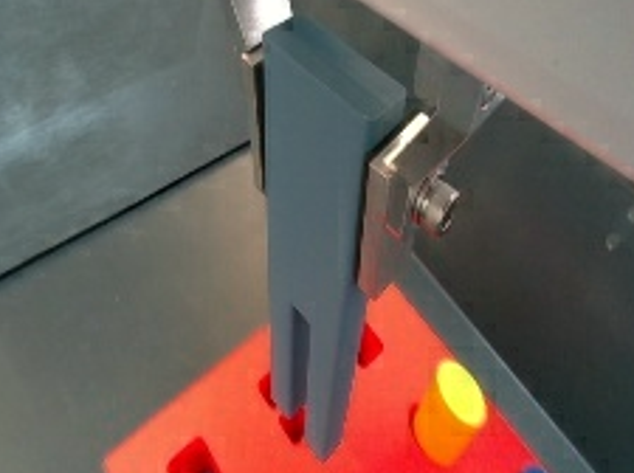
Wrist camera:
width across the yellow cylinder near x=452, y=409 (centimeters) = 4.0
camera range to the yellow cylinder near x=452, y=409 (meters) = 0.257
